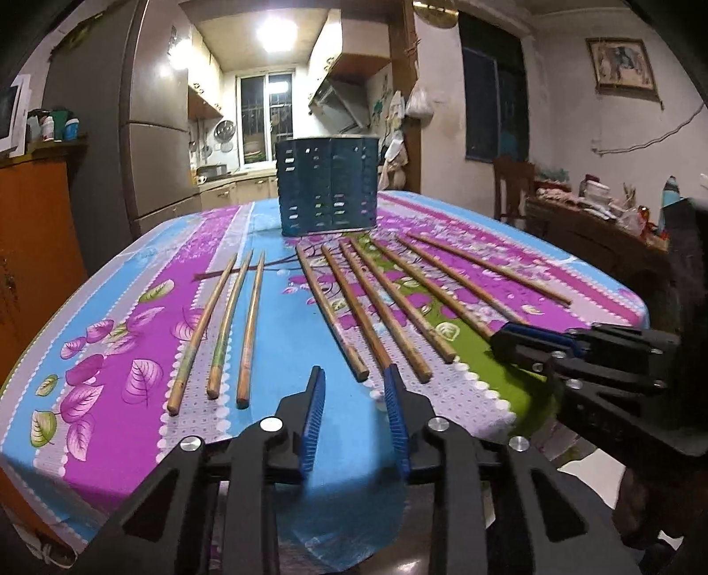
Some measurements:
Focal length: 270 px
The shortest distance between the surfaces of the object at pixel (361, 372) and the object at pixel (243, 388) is 3.8 cm.
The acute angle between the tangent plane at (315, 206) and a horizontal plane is 88 deg.
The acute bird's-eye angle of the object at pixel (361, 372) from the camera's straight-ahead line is 19 deg.
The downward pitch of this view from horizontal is 28 deg.
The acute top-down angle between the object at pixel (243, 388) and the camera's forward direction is 13 deg.
